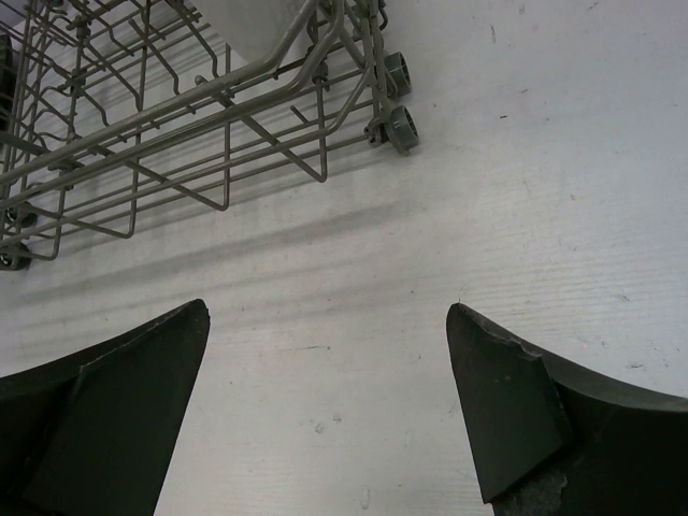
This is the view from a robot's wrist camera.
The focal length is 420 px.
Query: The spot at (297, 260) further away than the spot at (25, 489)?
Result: Yes
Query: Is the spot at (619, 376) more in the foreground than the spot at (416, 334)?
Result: Yes
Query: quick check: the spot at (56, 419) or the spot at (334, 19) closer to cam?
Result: spot at (56, 419)
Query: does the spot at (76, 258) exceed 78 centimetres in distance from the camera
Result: No
